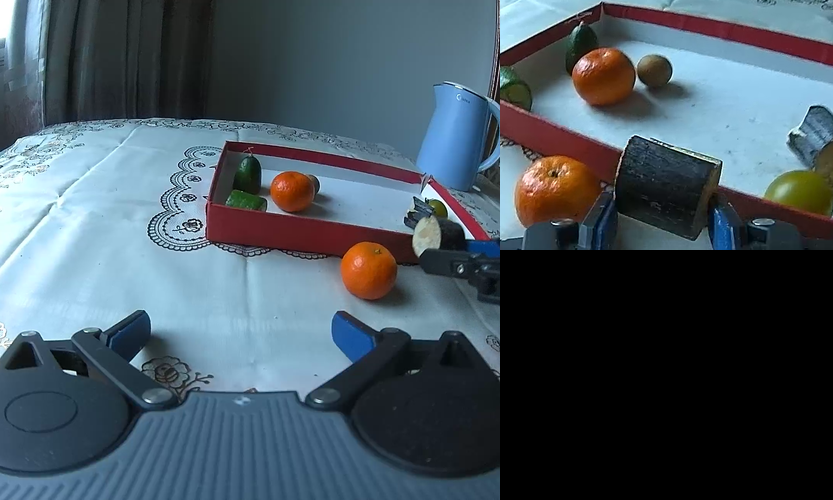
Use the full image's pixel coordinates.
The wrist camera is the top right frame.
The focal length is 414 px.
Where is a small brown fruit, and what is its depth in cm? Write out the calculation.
Location: (653, 71)
Edges: (641, 57), (667, 83)
Size in pixels = √((667 − 641)² + (83 − 57)²) = 37 px
Physical size ≈ 2.8 cm
Depth = focal length × physical size ÷ size in pixels = 414 × 2.8 ÷ 37 = 31.3 cm
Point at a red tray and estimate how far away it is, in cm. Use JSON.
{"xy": [567, 138], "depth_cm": 22.2}
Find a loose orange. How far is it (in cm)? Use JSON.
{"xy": [556, 190], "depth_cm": 18.4}
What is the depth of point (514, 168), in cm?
24.4
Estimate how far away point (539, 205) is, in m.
0.181
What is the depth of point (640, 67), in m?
0.313
